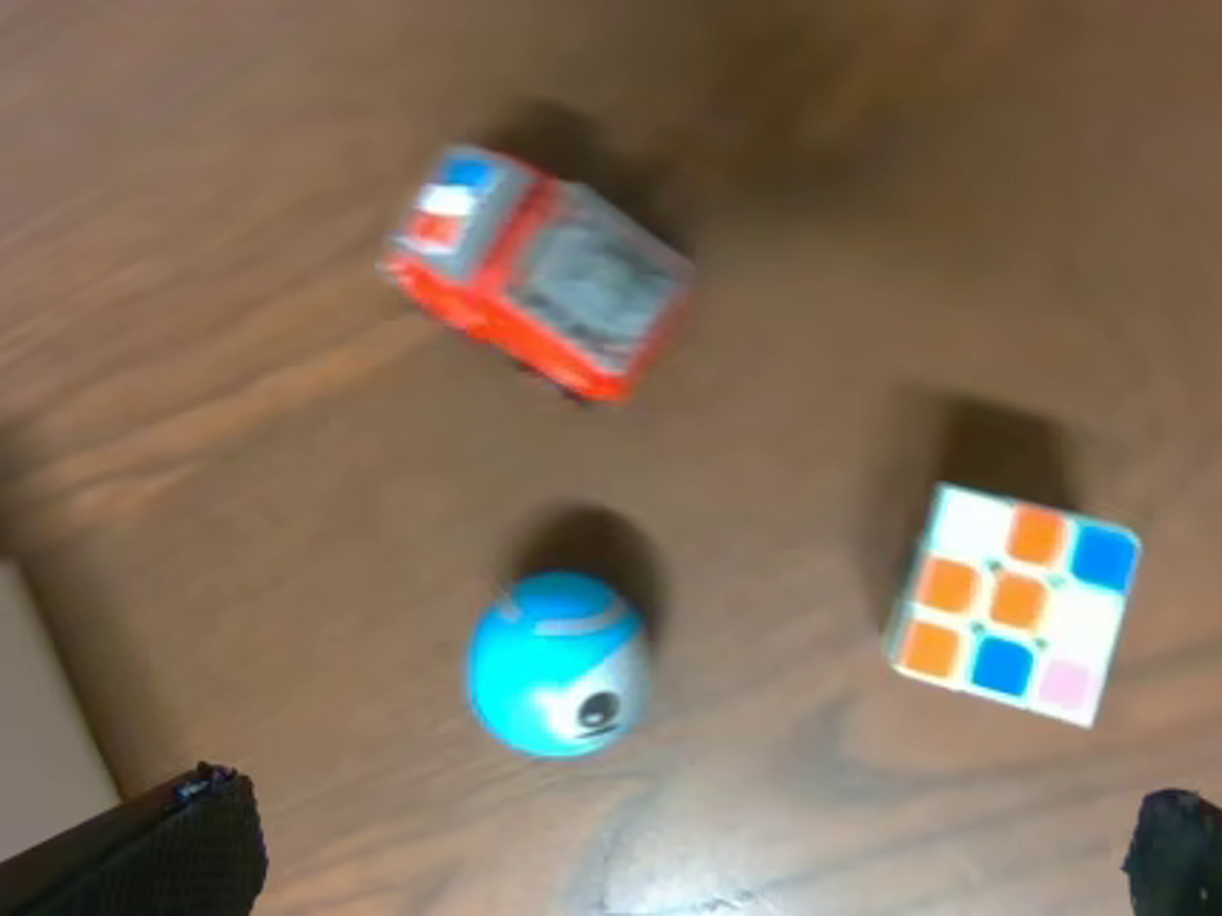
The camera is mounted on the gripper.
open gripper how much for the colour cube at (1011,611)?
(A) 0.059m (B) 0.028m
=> A
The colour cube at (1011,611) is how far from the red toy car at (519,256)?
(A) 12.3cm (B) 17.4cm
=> B
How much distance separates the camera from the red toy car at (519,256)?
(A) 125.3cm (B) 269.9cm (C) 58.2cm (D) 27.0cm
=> D
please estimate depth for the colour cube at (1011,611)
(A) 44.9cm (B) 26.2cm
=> B
